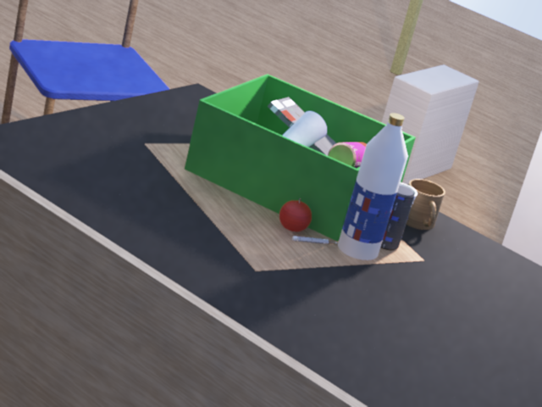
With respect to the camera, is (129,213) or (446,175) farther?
(446,175)

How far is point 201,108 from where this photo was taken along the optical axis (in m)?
2.834

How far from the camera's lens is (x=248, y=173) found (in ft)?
9.253

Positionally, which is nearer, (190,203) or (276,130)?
(190,203)

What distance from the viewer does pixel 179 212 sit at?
8.887 ft

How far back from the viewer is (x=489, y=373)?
241.1 cm

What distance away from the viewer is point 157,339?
1977 mm

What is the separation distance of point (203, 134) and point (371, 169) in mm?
426

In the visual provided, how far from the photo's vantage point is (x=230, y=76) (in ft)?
18.824

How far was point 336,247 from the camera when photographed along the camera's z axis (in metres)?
2.731

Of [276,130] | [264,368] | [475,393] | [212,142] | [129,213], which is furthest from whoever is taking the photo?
[276,130]

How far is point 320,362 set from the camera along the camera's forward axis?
2309 mm

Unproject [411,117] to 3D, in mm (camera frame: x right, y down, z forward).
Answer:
(541, -332, 4997)

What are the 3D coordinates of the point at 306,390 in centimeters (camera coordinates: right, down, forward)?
(4.9, 26.1, 181.2)

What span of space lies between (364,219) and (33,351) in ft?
2.625

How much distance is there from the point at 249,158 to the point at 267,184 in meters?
0.069

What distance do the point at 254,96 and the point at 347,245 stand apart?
0.526m
